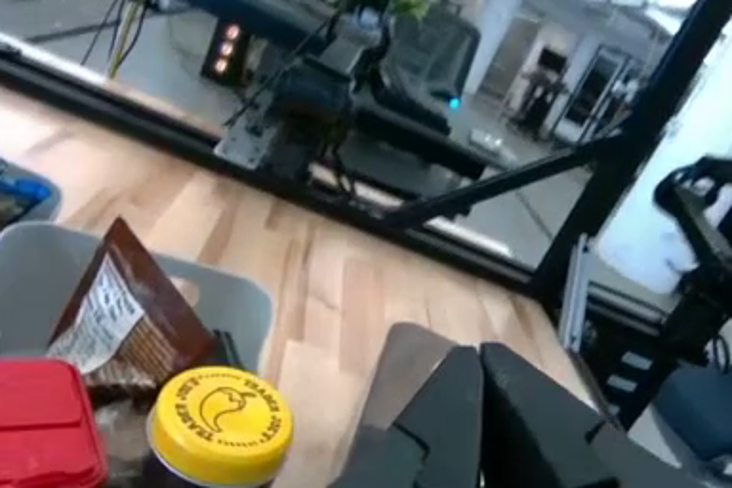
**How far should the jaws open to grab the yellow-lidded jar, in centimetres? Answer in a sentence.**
The real-world width of the yellow-lidded jar is close to 5 centimeters.

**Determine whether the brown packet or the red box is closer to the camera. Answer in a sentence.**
When the brown packet and the red box are compared by distance to the camera, the closer is the red box.

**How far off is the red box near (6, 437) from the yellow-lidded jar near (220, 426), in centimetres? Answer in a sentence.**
From the yellow-lidded jar to the red box it is 6 centimeters.

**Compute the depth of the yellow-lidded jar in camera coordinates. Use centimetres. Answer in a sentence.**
The distance between the lens and the yellow-lidded jar is 20 centimeters.

